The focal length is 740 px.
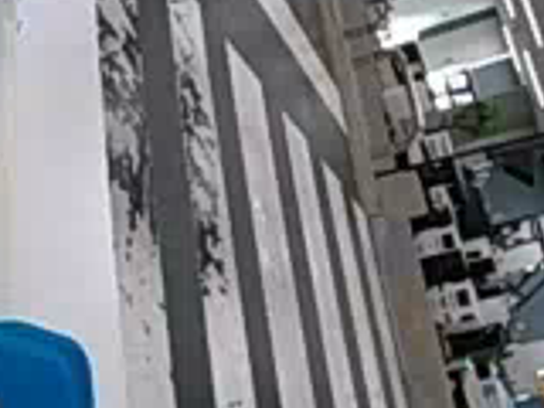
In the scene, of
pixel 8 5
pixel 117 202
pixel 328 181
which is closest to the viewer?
pixel 8 5

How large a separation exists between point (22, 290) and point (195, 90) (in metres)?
2.903

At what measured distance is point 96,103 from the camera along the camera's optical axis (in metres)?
0.764

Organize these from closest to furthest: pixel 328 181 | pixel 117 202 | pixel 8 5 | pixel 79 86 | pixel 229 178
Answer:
pixel 8 5 → pixel 79 86 → pixel 117 202 → pixel 229 178 → pixel 328 181

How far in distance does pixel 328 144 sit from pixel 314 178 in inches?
36.21

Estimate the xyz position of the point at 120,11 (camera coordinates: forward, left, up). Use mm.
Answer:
(2819, 584, 742)

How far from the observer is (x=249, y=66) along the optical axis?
14.670ft

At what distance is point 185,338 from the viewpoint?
2.603m

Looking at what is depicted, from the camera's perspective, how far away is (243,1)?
15.584 ft

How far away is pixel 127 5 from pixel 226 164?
0.941 meters

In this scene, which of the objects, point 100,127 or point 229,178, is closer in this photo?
point 100,127

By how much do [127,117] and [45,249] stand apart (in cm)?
207.0

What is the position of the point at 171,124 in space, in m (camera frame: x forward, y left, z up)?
(3.016, 0.412, 0.329)

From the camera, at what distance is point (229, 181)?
3.513m

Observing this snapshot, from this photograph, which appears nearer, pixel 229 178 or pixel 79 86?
pixel 79 86

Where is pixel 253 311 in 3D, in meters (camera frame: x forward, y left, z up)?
(3.352, 0.086, -0.482)

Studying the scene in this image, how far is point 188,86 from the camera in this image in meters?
3.313

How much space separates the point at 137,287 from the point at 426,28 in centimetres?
557.9

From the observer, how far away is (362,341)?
211.06 inches

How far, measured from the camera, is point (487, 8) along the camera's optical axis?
23.279 ft

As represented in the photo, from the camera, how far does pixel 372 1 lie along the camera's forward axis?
278.87 inches

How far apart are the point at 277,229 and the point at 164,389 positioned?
1794mm

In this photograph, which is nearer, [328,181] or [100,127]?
[100,127]
